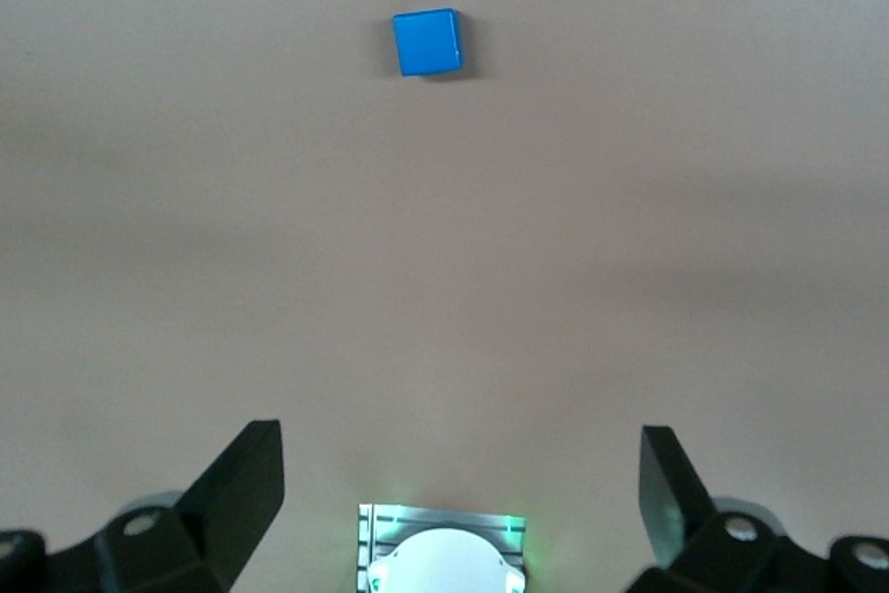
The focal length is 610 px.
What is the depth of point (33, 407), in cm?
65.9
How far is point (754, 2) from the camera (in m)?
0.54
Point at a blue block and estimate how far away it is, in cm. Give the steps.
Location: (429, 44)
Edge pixels: (424, 12), (432, 73)
Size in the image = sqrt((432 - 424)**2 + (73 - 12)**2) = 62 px
True size ~ 4.8 cm
Depth = focal length * true size / size in the image = 610 * 4.8 / 62 = 47.2 cm
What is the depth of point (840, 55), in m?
0.55
